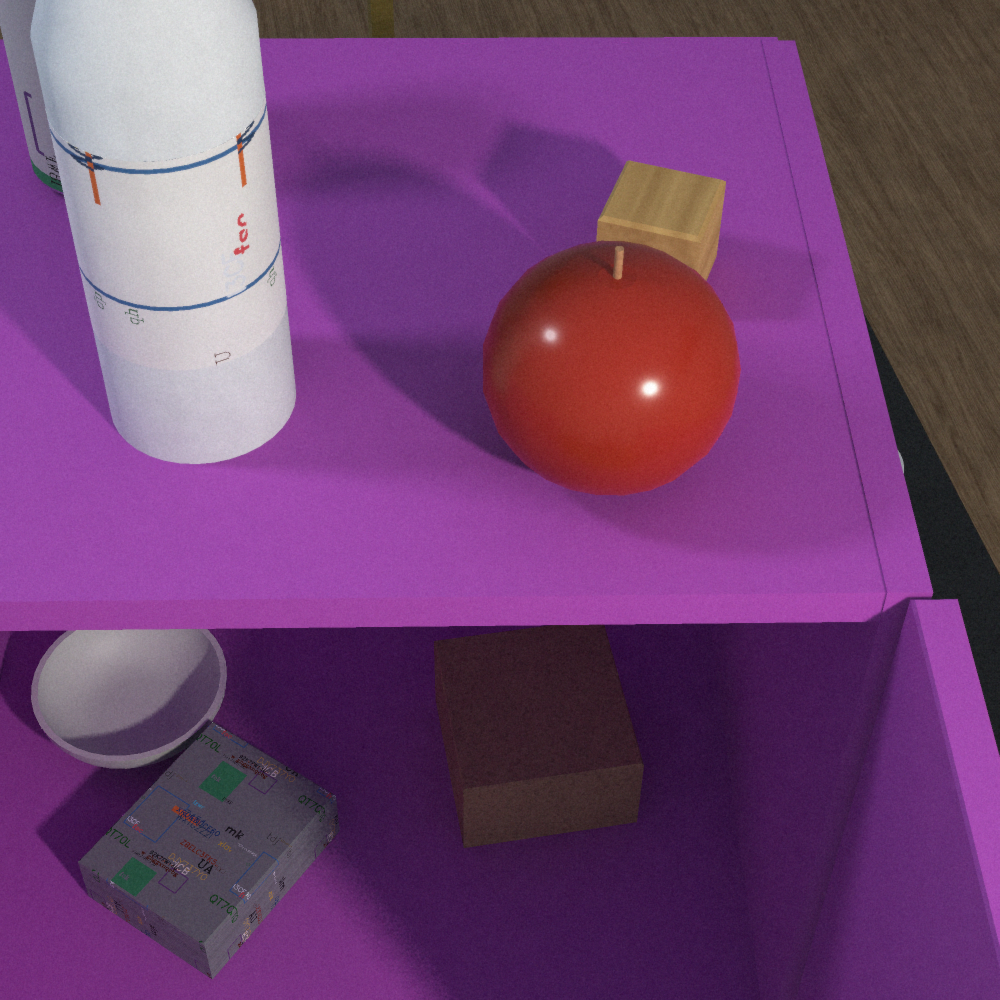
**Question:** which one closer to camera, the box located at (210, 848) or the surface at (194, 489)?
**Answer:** The surface at (194, 489).

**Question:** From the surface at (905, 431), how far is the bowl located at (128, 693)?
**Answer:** 77.5 centimetres.

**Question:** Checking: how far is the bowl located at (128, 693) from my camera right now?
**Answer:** 83.6 centimetres.

